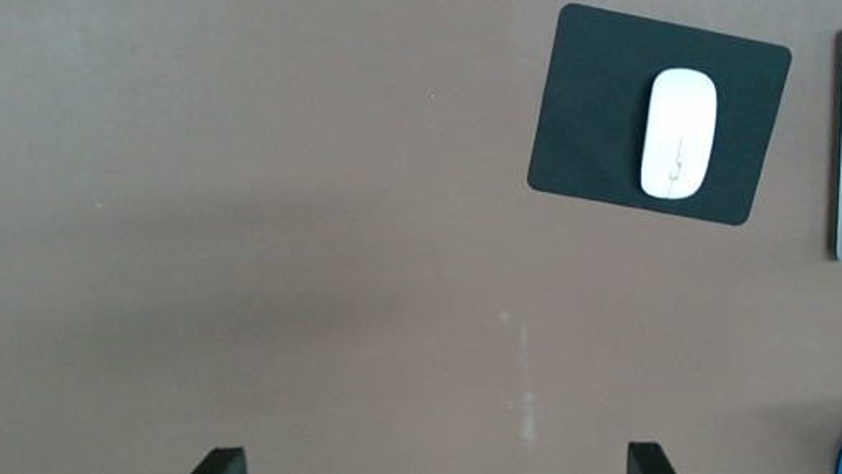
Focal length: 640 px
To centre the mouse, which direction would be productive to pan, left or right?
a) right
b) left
a
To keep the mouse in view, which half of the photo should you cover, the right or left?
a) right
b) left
b
